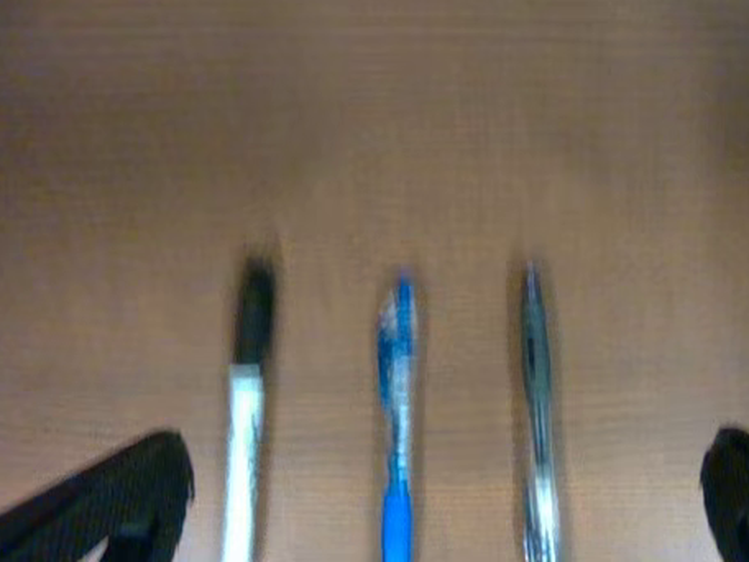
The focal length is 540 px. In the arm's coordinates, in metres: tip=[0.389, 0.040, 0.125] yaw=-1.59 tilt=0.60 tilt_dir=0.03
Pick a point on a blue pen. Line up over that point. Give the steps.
Blue pen: pixel (396, 331)
Where the gripper would land: (462, 390)
Gap right in the image ≈ -0.027 m
Gap up in the image ≈ 0.025 m
Image right, in the arm's axes = (cos(yaw), sin(yaw)) = (cos(-1.59), sin(-1.59)) = (-0.019, -1.000)
Image up, in the arm's axes = (-sin(yaw), cos(yaw)) = (1.000, -0.019)
Move = gap right × image right + gap up × image up = -0.027 × (-0.019, -1.000) + 0.025 × (1.000, -0.019) = (0.026, 0.027) m
Goal = tip + move = (0.389, 0.040) + (0.026, 0.027) = (0.415, 0.067) m
Length of the move = √(0.026² + 0.027²) = 0.037 m
Lined up before moving (within 0.02 m)? 0.037 ≥ 0.02, so no
